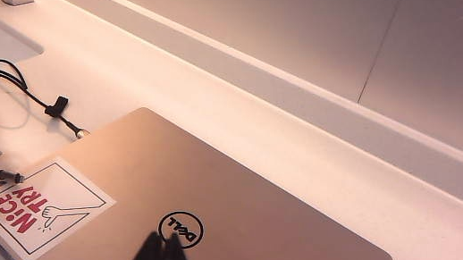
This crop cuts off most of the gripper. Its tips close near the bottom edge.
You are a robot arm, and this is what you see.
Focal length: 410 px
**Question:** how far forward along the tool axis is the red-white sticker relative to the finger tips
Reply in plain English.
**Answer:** The gripper's remaining advance to be level with the red-white sticker is 18.5 centimeters.

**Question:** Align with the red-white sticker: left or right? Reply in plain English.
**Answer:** Relative to the gripper, the red-white sticker is on the left.

